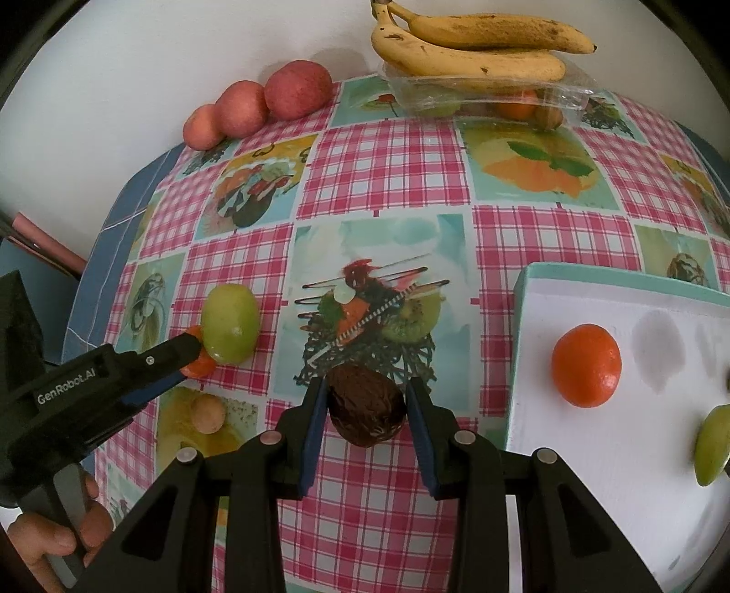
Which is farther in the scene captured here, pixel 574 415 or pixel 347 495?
pixel 347 495

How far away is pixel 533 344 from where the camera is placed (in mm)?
126

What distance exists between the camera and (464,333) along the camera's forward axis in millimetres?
141

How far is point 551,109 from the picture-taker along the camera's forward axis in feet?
0.47

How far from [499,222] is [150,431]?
12.46 inches

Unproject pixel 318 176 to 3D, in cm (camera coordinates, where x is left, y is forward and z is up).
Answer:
(3.7, 20.4, 11.0)

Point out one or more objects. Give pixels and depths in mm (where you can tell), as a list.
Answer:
- green fruit [712, 445]
- white tray [639, 479]
- dark brown fruit [366, 409]: 107 mm

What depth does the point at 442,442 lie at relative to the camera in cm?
7.4

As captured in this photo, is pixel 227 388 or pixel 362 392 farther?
pixel 227 388

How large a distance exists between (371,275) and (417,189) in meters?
0.07

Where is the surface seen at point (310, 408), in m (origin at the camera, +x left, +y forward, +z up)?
(0.018, 0.092, -0.033)

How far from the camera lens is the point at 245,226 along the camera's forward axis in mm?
209

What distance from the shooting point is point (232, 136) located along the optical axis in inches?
10.70

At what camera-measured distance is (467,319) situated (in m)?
0.14

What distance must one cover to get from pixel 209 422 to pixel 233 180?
0.23 m

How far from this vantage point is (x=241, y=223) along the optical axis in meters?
0.21

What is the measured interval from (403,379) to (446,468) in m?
0.08

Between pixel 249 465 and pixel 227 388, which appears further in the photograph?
pixel 227 388
